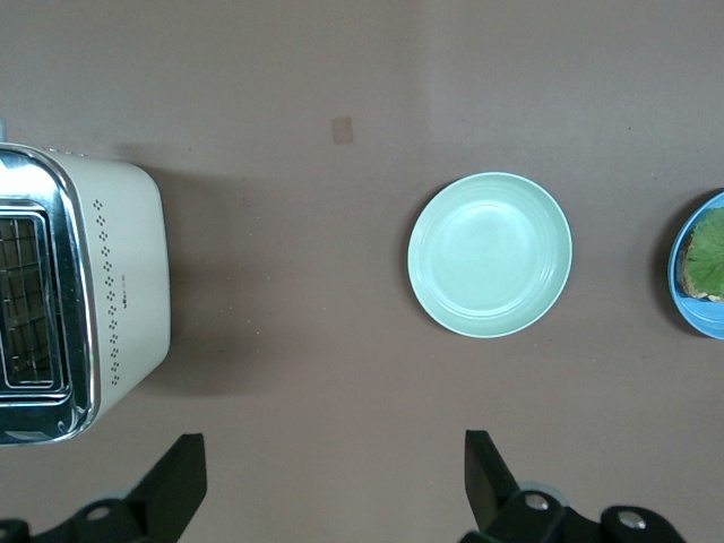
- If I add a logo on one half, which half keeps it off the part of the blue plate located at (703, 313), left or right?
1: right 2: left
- 2
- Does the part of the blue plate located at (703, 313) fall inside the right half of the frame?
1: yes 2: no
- 1
